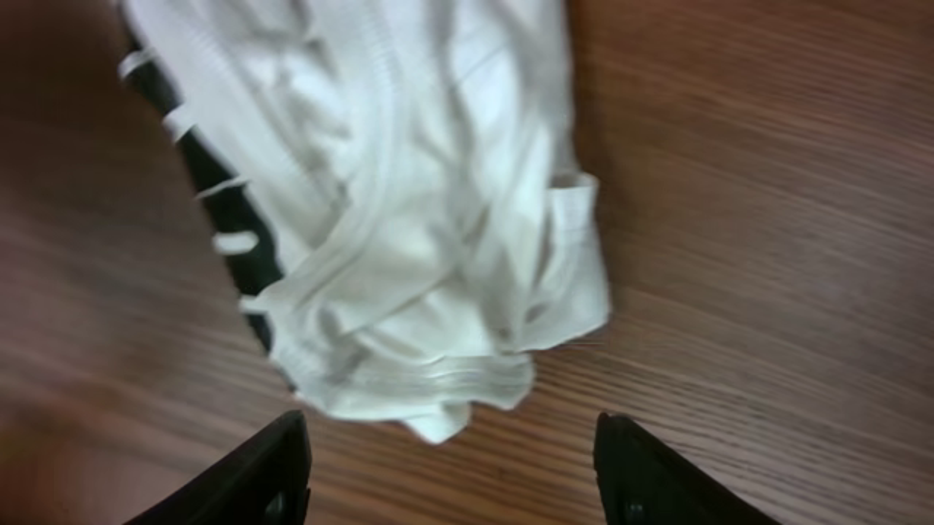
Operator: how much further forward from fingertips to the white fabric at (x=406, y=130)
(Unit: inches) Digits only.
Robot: 4.0
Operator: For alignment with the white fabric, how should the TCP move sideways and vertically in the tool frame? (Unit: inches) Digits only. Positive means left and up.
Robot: (0.8, 1.7)
